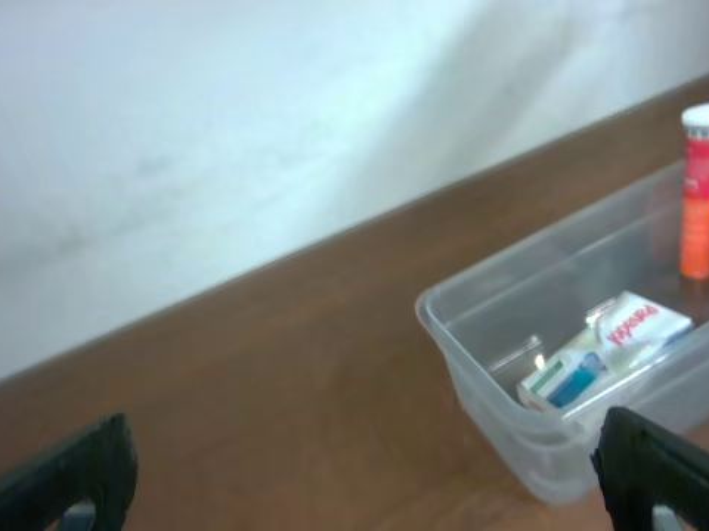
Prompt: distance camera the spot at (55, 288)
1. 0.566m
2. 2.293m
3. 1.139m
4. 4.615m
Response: 1

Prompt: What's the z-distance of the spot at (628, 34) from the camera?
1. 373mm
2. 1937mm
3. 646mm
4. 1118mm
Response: 3

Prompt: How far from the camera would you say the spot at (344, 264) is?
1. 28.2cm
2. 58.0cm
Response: 2

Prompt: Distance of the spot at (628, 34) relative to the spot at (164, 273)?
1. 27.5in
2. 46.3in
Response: 1

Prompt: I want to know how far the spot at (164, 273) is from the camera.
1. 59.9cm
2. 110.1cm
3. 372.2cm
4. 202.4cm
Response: 1

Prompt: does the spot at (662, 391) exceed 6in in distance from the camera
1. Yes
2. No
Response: 1

